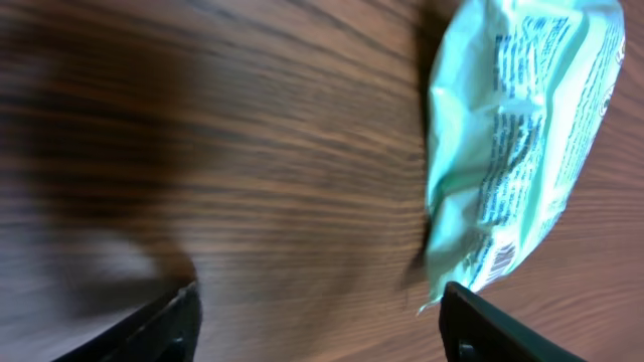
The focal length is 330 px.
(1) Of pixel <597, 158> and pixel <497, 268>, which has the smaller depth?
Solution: pixel <497, 268>
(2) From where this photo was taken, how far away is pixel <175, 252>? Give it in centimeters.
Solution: 10.0 cm
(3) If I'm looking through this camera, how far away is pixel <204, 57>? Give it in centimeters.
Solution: 8.6 cm
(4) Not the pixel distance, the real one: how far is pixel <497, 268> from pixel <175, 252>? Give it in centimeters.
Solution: 11.9 cm
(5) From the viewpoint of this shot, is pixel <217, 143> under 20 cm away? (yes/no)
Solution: yes
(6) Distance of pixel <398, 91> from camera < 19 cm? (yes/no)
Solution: yes
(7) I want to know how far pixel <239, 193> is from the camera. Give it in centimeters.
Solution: 10.3 cm
